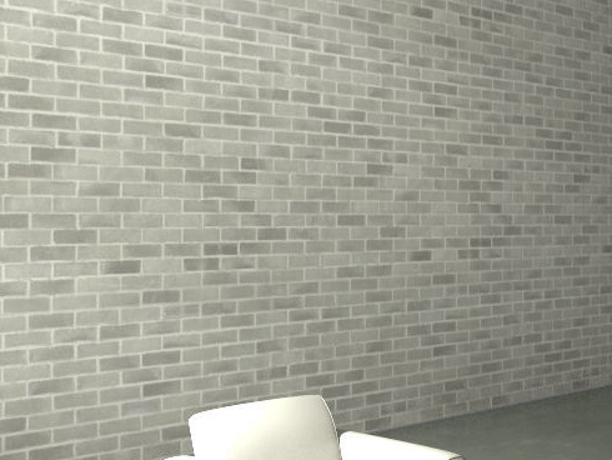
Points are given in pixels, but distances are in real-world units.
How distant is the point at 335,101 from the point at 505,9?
1.99 meters

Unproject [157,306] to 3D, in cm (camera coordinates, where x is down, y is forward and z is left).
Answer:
(44, 648, 84)

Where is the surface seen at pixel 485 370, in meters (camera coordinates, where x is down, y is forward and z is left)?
(1.08, 8.42, -1.37)

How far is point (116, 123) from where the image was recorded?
20.6 feet

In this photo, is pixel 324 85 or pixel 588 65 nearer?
pixel 324 85

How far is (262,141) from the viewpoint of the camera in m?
6.96

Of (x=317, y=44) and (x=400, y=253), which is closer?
(x=317, y=44)

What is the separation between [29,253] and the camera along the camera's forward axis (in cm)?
596

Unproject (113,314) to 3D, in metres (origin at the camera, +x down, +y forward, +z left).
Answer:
(0.46, 6.29, 1.05)

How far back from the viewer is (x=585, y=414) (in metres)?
8.22

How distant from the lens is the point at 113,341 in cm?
630

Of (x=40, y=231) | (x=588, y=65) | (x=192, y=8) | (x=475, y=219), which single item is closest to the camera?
(x=40, y=231)

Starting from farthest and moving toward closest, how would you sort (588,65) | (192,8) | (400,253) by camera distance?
(588,65) → (400,253) → (192,8)

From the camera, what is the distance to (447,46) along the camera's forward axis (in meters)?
8.08

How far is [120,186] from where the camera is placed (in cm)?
631

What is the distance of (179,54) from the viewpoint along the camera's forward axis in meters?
6.54

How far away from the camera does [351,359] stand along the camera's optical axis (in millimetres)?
7490

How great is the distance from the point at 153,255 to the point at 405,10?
2.66 metres

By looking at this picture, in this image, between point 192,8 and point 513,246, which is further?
point 513,246

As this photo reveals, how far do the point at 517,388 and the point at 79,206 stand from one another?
4.09 meters

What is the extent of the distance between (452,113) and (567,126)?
146 cm

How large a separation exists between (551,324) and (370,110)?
8.69ft

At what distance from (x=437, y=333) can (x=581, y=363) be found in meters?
1.87
